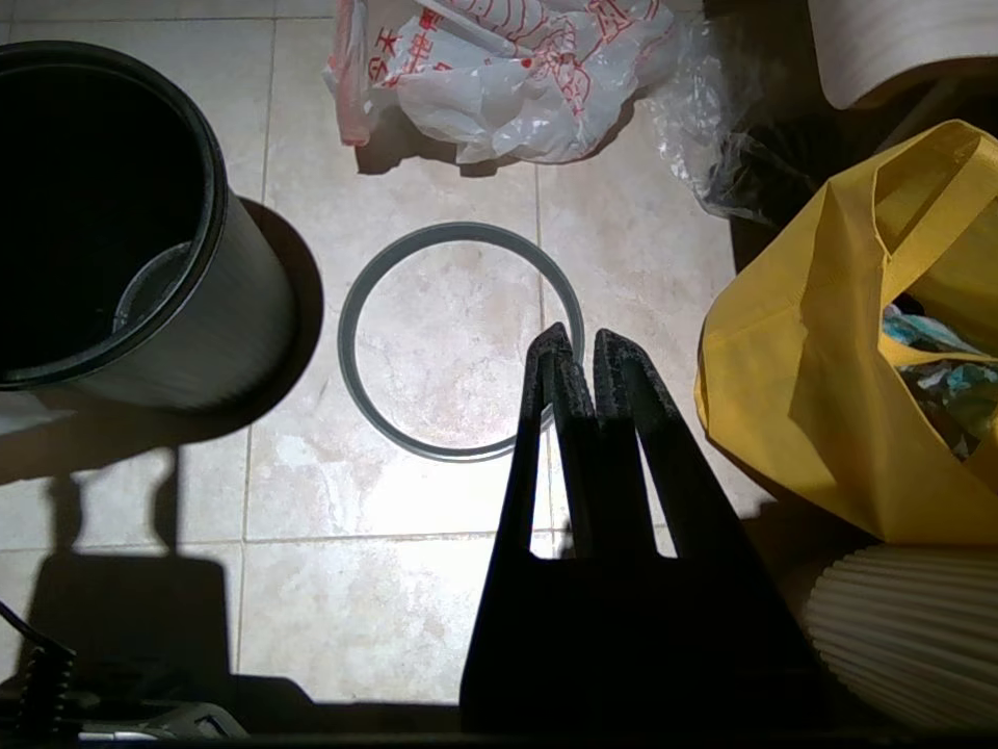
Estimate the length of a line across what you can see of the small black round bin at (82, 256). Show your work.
Real span ~ 24.4 cm
Opposite edges: (82, 44), (82, 388)
Span in pixels = 388 - 44 = 344 px
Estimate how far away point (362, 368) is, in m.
0.732
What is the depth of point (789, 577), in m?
0.707
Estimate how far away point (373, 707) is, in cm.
64.7
